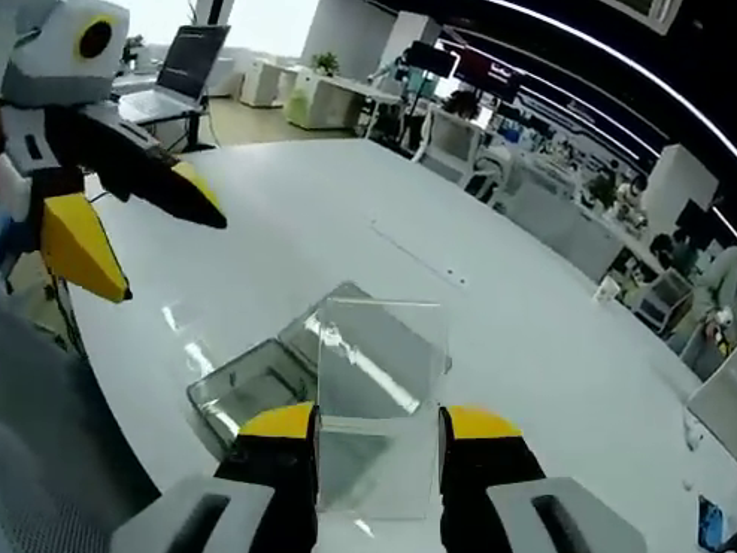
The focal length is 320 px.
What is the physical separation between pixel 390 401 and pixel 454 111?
7.546 feet

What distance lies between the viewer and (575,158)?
4.733 metres

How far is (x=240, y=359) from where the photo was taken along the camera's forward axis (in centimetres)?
29.1

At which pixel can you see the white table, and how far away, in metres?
(524, 354), 0.511 metres

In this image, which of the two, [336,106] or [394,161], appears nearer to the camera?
[394,161]

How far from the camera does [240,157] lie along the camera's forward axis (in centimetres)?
76.9

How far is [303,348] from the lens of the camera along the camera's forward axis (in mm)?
339

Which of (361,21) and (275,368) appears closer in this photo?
(275,368)

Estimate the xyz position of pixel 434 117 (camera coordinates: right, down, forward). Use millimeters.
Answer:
(477, -1140, 2008)

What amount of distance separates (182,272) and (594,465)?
2.350 feet

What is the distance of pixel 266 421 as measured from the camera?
9.2cm

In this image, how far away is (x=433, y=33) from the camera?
4.760 meters

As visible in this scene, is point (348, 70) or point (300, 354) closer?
point (300, 354)

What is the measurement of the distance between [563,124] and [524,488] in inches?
261.38

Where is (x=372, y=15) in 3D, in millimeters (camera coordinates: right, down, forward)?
(74, -5129, 4602)

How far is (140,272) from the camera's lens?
37.1cm

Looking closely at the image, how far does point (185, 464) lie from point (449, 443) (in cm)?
27.2

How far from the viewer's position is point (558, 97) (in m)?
4.546
